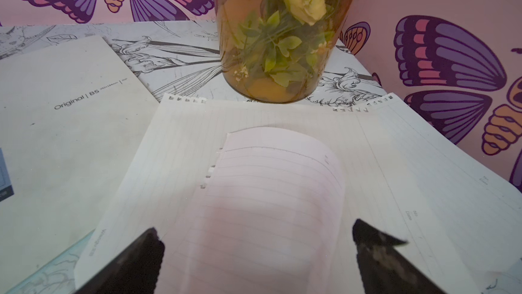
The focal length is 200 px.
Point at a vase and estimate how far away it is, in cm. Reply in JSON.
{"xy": [274, 40], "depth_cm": 20.3}
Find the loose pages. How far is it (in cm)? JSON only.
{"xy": [411, 166], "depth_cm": 21.6}
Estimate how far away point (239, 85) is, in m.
0.257
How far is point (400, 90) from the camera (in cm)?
31.6
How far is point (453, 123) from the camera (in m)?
0.253
